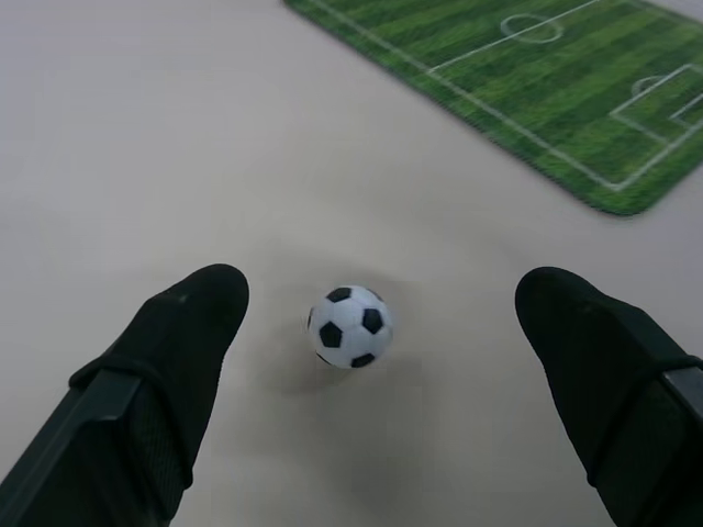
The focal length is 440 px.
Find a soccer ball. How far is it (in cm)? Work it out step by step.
Position in the image: (348, 326)
Opposite edges: (320, 358), (380, 297)
Size in the image = √((380 − 320)² + (358 − 297)²) = 86 px
Actual size ≈ 2.1 cm
Depth = focal length × actual size ÷ size in the image = 440 × 2.1 ÷ 86 = 10.7 cm
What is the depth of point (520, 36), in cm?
23.8
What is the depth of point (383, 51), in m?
0.22
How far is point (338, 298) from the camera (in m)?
0.11
